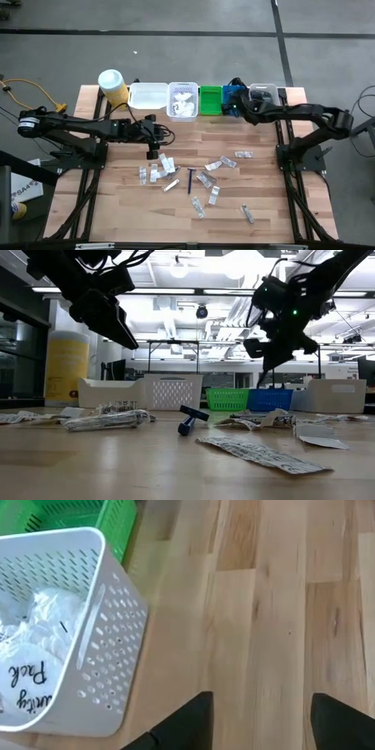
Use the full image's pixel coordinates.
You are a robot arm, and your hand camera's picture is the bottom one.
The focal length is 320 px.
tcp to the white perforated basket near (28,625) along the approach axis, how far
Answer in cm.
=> 13.8 centimetres
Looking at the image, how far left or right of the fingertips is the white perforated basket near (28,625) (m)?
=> left by 0.170 metres
